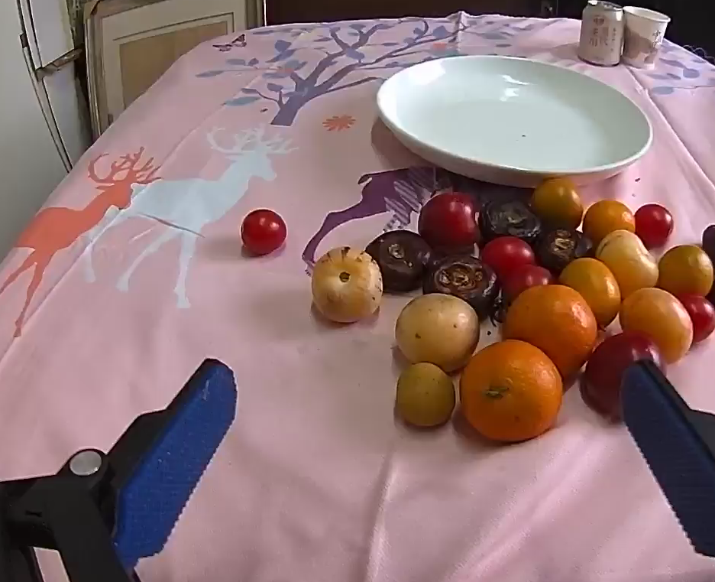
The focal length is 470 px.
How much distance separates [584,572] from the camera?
0.144 metres

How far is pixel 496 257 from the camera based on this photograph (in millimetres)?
265

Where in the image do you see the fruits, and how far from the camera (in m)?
(532,297), 0.212 m

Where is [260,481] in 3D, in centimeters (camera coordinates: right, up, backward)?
(-4.5, -8.6, -19.7)

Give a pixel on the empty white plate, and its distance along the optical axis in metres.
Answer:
[514,116], 0.421 metres

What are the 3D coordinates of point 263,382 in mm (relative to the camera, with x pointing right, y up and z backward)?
(-50, -48, -241)

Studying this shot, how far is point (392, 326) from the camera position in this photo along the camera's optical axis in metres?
0.260

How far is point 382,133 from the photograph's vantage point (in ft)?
1.388

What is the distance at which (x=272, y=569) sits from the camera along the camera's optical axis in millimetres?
164

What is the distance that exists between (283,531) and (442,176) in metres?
0.290

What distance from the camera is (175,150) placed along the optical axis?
1.410 ft

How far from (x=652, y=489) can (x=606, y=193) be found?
0.810ft

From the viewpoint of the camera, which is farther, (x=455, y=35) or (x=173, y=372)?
(x=455, y=35)

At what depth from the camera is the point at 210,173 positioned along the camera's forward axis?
0.391 meters

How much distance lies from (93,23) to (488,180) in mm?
1517

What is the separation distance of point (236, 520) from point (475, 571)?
10.0 cm

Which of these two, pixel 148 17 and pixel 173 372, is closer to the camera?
pixel 173 372

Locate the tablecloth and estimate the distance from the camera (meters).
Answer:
(296, 464), 0.203 meters

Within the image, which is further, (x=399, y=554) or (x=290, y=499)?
(x=290, y=499)

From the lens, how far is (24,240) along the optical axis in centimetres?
33.5
